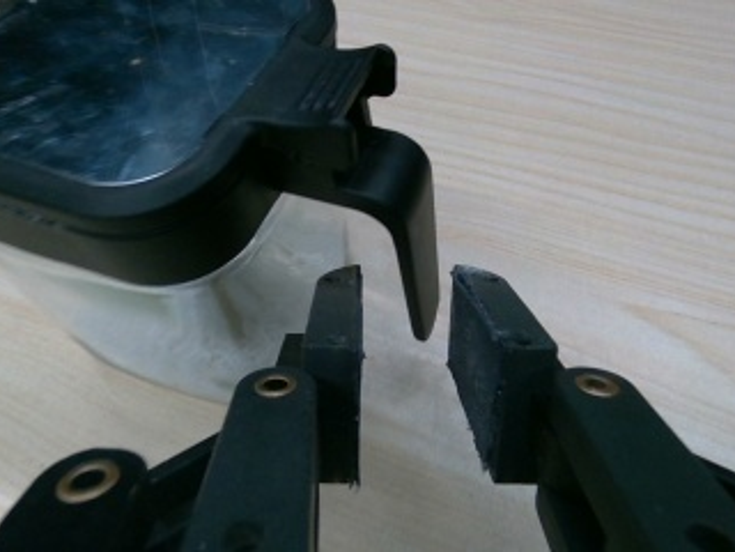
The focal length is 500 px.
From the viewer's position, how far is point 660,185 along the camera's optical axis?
18.8cm

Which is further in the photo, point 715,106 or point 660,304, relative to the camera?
point 715,106

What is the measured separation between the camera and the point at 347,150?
0.085 meters

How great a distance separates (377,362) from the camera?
0.150 meters

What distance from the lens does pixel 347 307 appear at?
8.6cm

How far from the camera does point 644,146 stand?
20.1 centimetres

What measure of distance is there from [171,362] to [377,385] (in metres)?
0.063

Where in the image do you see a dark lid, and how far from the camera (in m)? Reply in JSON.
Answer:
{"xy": [95, 79], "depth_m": 0.091}

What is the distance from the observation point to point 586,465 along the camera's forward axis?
59 millimetres

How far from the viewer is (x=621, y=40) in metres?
0.245

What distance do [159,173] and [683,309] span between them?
15.7 cm

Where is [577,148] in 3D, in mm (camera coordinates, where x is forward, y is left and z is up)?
(201, -85, 51)

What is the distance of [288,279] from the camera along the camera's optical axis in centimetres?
16.7

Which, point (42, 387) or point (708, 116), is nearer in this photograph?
point (42, 387)

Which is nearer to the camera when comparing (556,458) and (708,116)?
(556,458)

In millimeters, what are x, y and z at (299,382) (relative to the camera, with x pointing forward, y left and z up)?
(71, 10, -15)

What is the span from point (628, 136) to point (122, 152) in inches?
7.69

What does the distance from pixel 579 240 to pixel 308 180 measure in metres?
0.119
